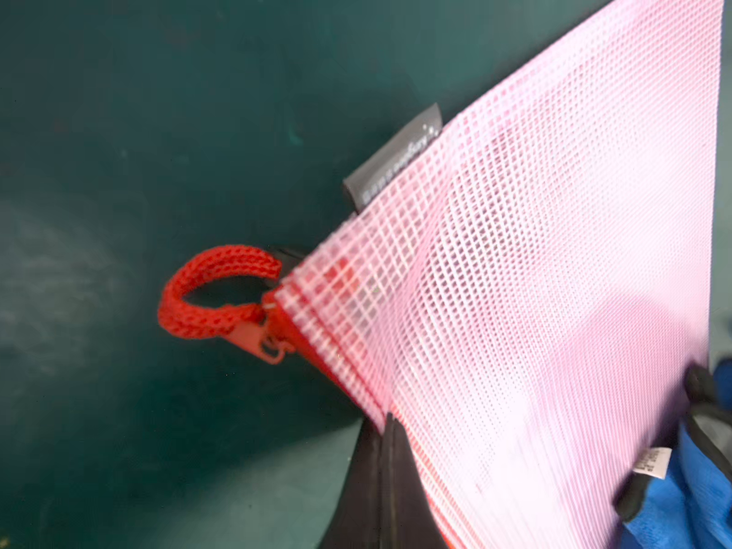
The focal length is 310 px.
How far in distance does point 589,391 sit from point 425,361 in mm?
106

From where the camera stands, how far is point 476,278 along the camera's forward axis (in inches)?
4.11

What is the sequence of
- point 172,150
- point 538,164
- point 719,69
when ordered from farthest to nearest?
point 719,69 → point 538,164 → point 172,150

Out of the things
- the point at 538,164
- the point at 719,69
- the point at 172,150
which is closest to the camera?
the point at 172,150

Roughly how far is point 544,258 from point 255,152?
0.347ft

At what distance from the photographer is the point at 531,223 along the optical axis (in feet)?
0.354

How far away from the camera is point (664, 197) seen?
13.9 cm

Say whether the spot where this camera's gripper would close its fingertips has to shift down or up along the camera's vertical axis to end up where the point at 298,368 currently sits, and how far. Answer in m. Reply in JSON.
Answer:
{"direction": "up", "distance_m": 0.023}

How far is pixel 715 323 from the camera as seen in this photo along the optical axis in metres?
0.204

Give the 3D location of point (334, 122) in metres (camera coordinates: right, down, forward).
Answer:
(-0.008, -0.036, 0.077)

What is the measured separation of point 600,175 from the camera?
11.7 cm

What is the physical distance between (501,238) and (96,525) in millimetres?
134

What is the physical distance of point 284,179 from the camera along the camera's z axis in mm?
77

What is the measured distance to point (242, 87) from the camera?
6.9 centimetres

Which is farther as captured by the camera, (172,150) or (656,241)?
(656,241)

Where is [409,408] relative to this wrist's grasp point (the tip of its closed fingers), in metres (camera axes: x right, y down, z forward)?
(0.008, -0.006, 0.008)

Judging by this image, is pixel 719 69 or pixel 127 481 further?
pixel 719 69

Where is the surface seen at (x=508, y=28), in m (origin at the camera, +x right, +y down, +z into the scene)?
(0.042, -0.069, 0.087)

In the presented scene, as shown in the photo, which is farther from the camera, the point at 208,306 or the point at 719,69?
the point at 719,69

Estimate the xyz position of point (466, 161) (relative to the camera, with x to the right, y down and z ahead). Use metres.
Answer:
(0.031, -0.032, 0.091)

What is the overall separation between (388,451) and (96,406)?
0.224 feet

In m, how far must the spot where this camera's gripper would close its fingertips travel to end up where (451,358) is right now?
0.034

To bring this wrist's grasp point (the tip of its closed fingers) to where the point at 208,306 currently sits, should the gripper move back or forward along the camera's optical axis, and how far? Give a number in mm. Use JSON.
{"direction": "back", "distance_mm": 18}

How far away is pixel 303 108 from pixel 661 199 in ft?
0.561

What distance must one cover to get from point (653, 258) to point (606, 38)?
0.103 m

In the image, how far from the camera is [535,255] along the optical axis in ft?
0.368

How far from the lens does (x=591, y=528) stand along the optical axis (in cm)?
18.1
